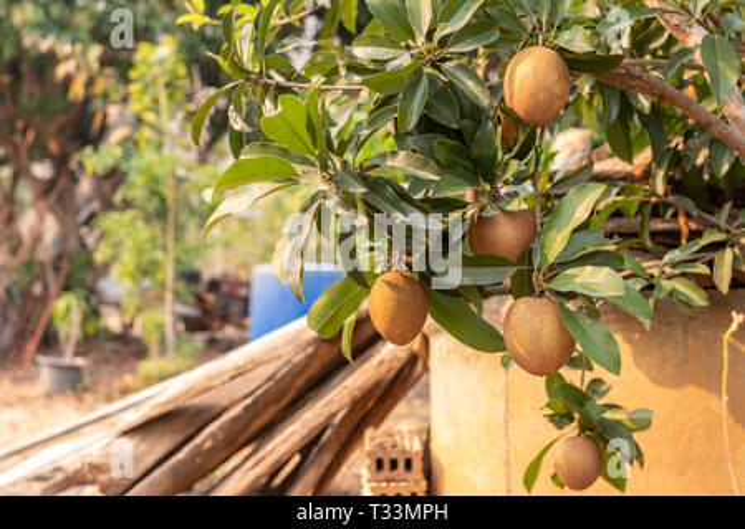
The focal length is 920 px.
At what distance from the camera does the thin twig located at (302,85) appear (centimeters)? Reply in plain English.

Measured from the camera, the thin twig located at (302,85) is 102.7 cm away.

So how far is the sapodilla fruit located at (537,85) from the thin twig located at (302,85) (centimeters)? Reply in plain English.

Measured point to point, the sapodilla fruit located at (537,85) and the thin twig located at (302,85) are 28.0 cm apart.

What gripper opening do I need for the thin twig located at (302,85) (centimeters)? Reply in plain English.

Side to side, the width of the thin twig located at (302,85) is about 0.6 cm.

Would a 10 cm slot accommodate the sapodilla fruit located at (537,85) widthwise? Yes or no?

yes

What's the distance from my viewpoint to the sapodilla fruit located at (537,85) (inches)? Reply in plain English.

The sapodilla fruit located at (537,85) sits 34.7 in from the camera.

